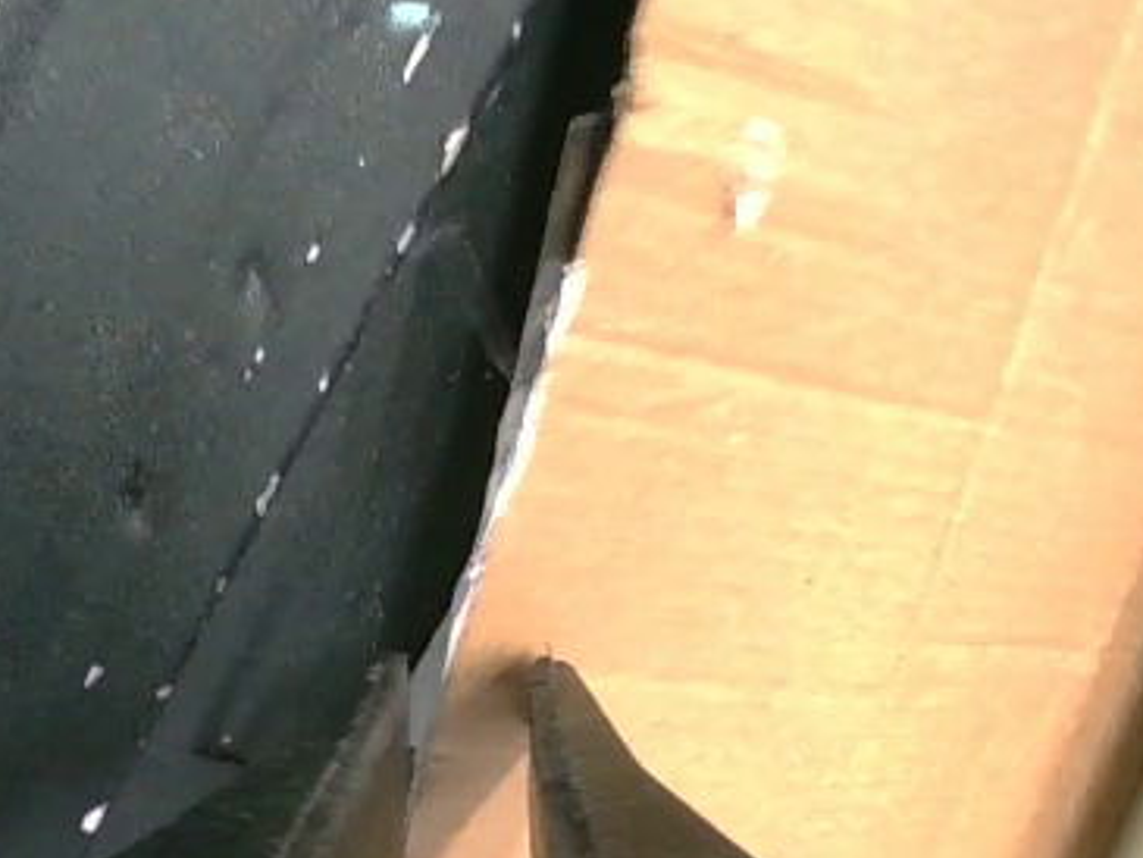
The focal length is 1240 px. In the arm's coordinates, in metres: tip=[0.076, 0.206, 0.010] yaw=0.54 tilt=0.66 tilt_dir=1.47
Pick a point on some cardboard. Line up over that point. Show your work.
Cardboard: pixel (925, 324)
Going straight down, the gripper lands at: (460, 681)
Error right in the image ≈ 0.065 m
Error up in the image ≈ 0.039 m
Image right, in the arm's axes = (cos(yaw), sin(yaw)) = (cos(0.54), sin(0.54)) = (0.858, 0.514)
Image up, in the arm's axes = (-sin(yaw), cos(yaw)) = (-0.514, 0.858)
Move = error right × image right + error up × image up = 0.065 × (0.858, 0.514) + 0.039 × (-0.514, 0.858) = (0.036, 0.067) m
Goal = tip + move = (0.076, 0.206) + (0.036, 0.067) = (0.112, 0.273) m
Distance to move = √(0.036² + 0.067²) = 0.076 m
Already lined up (within 0.02 m)? 0.076 ≥ 0.02, so no
